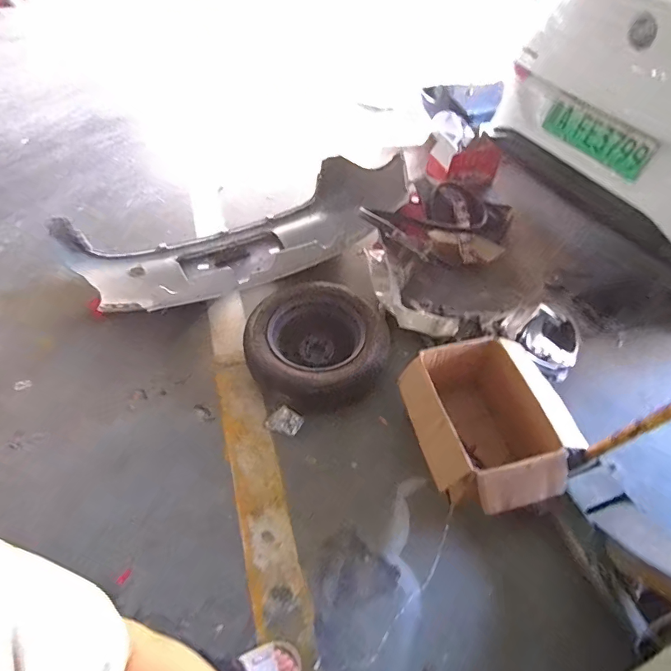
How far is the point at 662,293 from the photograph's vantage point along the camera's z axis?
1.92m

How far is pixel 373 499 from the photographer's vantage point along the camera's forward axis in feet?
4.40

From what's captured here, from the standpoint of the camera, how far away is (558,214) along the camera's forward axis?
2221mm

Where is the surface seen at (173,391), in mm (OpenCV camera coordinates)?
(-580, 200, 1608)

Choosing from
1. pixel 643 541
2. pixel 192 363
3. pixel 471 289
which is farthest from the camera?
pixel 471 289

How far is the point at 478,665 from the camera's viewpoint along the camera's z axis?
3.786ft

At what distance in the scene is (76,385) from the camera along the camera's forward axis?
165.4cm

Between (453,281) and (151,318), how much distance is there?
50.48 inches

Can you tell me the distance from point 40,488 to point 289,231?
1446 millimetres

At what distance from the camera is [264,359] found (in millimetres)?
1553

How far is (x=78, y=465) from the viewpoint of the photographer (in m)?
1.43

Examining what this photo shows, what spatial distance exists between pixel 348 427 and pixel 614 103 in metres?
1.73

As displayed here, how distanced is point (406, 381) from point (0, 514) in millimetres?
1267

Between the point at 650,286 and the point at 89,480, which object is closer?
the point at 89,480

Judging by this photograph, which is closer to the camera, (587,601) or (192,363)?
(587,601)

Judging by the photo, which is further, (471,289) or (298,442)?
(471,289)

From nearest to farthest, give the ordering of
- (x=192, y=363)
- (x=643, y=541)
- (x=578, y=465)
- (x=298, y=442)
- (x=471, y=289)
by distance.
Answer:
(x=643, y=541) → (x=578, y=465) → (x=298, y=442) → (x=192, y=363) → (x=471, y=289)

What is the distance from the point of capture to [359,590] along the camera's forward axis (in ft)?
3.95

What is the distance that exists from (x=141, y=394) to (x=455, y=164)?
6.104 feet

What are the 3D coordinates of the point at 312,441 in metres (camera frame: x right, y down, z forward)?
(-0.074, 0.347, 1.464)

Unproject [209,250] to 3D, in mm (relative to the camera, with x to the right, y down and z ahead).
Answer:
(-575, -389, 2039)

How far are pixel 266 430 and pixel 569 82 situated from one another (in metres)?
1.86

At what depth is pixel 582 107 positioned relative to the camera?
65.52 inches
